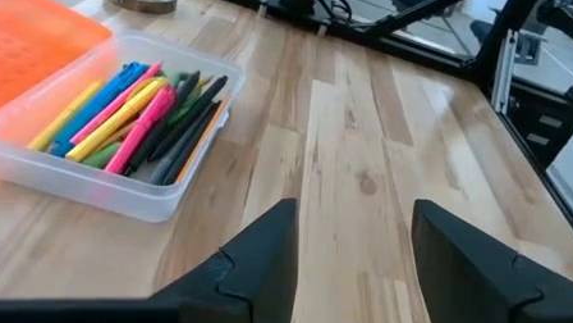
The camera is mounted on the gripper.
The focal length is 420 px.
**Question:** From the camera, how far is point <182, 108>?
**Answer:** Point <182, 108> appears at a camera distance of 387 mm.

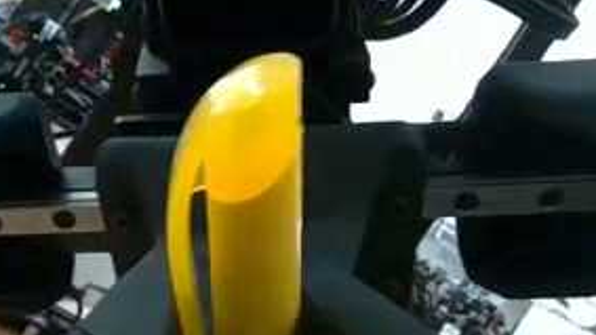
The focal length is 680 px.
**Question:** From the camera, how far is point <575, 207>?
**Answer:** Point <575, 207> appears at a camera distance of 176 mm.

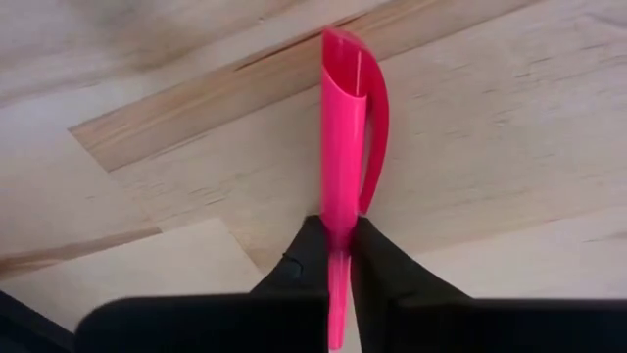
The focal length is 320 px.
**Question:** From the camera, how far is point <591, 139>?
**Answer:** Point <591, 139> appears at a camera distance of 85 mm.

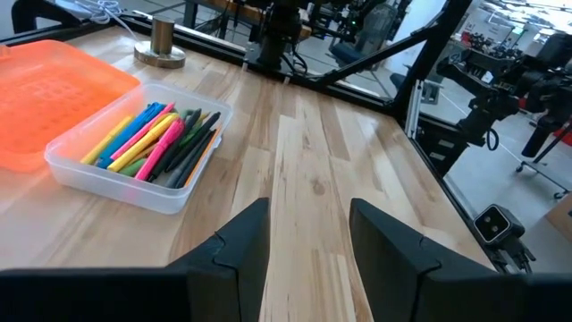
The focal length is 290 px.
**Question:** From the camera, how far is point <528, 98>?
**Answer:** Point <528, 98> appears at a camera distance of 682 mm.

